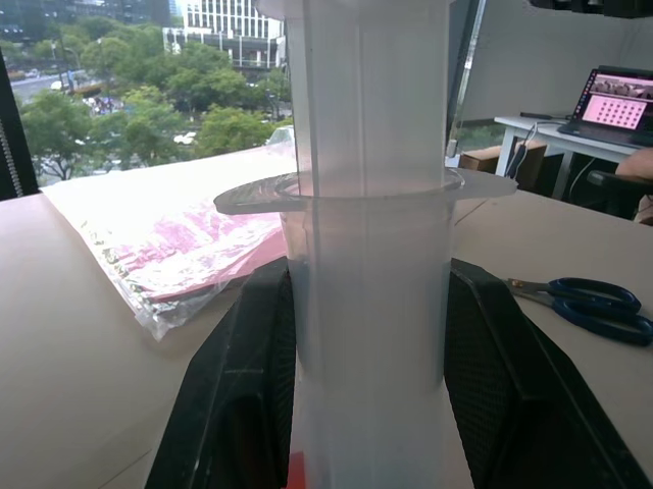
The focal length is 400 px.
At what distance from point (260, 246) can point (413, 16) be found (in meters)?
0.31

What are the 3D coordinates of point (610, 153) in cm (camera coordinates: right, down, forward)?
(73.7, -24.2, 105.0)

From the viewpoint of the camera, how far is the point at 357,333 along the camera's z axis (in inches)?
3.22

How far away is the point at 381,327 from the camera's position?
0.266 ft

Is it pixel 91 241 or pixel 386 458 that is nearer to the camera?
pixel 386 458

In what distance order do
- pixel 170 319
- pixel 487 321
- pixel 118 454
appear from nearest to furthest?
pixel 487 321, pixel 118 454, pixel 170 319

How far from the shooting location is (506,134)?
118.7 cm

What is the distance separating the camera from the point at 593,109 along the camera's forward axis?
1268mm

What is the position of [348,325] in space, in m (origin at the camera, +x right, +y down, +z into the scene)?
(0.004, 0.016, 0.082)

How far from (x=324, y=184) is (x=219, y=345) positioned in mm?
34

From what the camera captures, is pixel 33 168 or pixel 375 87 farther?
pixel 33 168

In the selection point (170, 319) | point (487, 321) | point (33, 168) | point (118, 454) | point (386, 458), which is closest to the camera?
point (487, 321)

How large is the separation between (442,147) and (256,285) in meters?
0.04

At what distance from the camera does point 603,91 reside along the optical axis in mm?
1241

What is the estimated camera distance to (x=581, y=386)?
0.200 feet

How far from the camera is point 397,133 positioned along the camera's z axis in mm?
75

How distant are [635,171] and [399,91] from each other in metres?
1.04

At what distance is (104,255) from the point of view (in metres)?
0.35

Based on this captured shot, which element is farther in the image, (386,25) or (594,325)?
(594,325)

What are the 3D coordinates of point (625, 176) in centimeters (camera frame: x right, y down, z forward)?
(65.3, -15.2, 88.2)

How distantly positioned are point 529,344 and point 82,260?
395 millimetres

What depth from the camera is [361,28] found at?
69 millimetres

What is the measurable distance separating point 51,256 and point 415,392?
0.39 metres
